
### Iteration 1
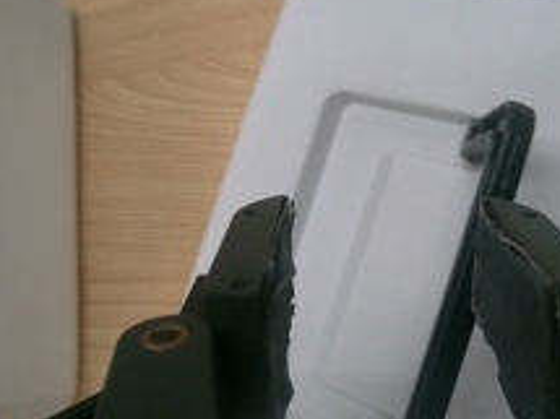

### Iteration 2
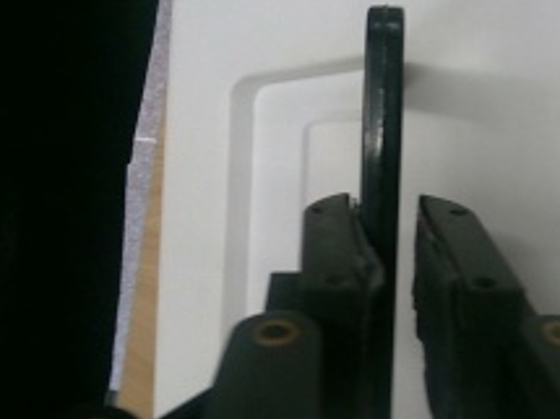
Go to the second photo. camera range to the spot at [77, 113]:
105.7 cm
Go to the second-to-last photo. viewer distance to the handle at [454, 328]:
12.7 cm
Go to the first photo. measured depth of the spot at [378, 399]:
17.1 cm
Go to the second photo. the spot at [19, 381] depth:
105.7 cm
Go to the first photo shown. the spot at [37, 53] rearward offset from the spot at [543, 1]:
12.5 cm
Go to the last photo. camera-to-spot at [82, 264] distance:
112.5 cm
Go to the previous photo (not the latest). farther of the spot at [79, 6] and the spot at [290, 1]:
the spot at [79, 6]
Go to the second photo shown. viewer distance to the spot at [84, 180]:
110.1 cm
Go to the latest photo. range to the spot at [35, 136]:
102.0 cm
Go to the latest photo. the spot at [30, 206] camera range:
104.2 cm
